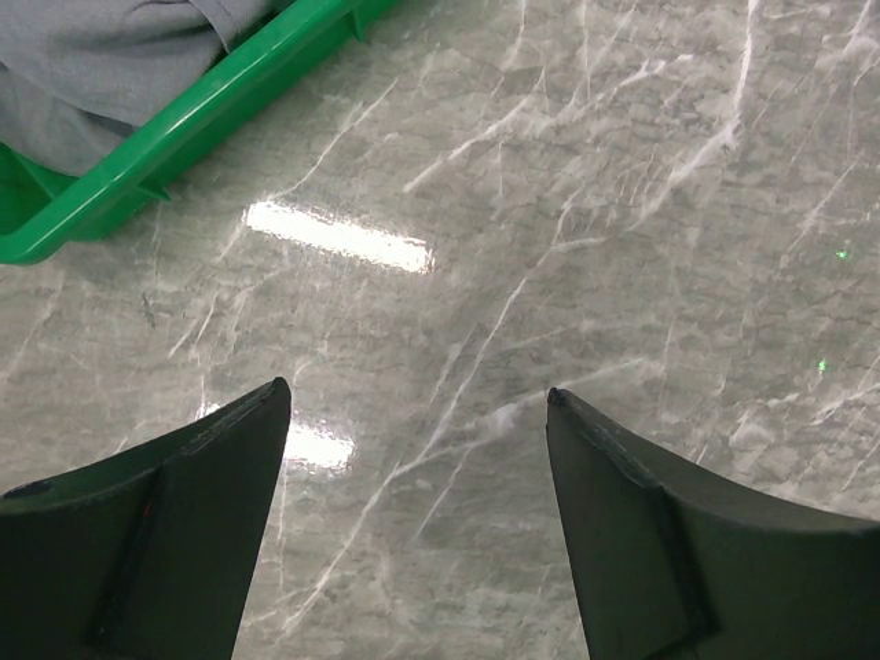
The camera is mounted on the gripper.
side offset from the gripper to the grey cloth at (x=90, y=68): 13 centimetres to the left
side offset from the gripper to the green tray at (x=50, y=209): 15 centimetres to the left
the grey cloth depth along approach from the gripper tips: 13 centimetres
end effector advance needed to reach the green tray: 9 centimetres
